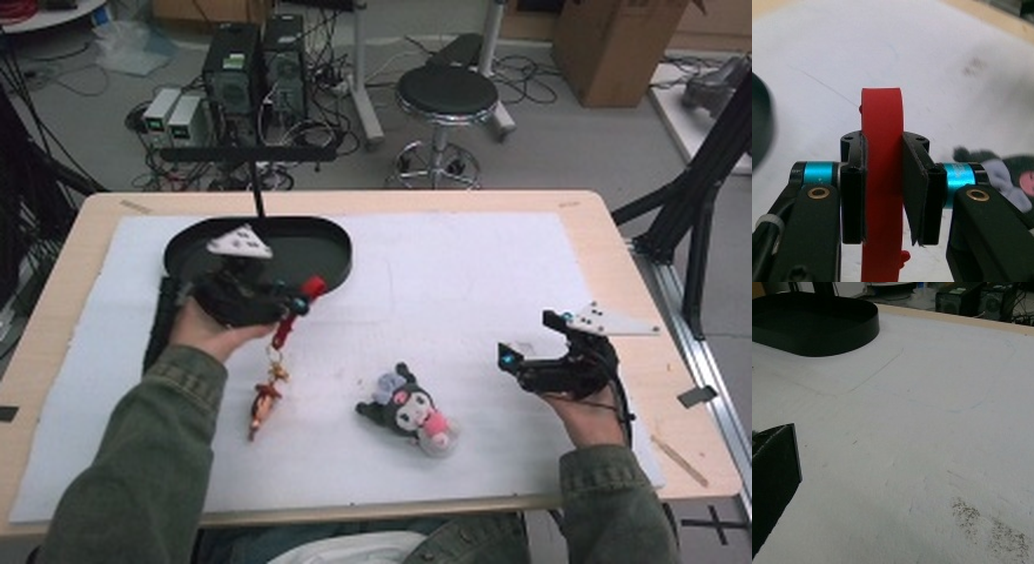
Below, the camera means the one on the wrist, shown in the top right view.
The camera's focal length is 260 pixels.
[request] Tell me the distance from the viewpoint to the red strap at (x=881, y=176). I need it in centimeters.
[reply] 8.9 centimeters
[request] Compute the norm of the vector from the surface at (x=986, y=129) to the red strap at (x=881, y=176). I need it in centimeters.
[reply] 26.4 centimeters
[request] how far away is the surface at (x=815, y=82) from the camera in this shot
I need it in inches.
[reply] 11.9 inches
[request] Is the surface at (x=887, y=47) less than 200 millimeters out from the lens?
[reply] Nope
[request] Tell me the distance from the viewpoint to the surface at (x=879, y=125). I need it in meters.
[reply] 0.090 meters
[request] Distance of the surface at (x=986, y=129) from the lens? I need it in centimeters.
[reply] 32.5 centimeters
